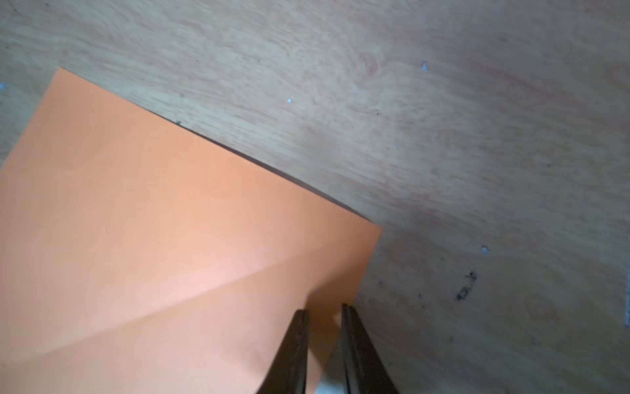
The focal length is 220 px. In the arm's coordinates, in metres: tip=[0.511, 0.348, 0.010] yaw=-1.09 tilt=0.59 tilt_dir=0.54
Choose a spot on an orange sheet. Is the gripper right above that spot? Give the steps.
Orange sheet: at (167, 252)
Going straight down, the gripper lands at: (320, 320)
Gap right in the image ≈ -0.071 m
Gap up in the image ≈ 0.026 m
Image right, in the arm's axes = (cos(yaw), sin(yaw)) = (cos(-1.09), sin(-1.09)) = (0.462, -0.887)
Image up, in the arm's axes = (-sin(yaw), cos(yaw)) = (0.887, 0.462)
Move = gap right × image right + gap up × image up = -0.071 × (0.462, -0.887) + 0.026 × (0.887, 0.462) = (-0.010, 0.075) m
Goal = tip + move = (0.511, 0.348) + (-0.010, 0.075) = (0.501, 0.423) m
Length of the move = √((-0.010)² + 0.075²) = 0.076 m
Lined up (within 0.02 m)? 0.076 ≥ 0.02, so no
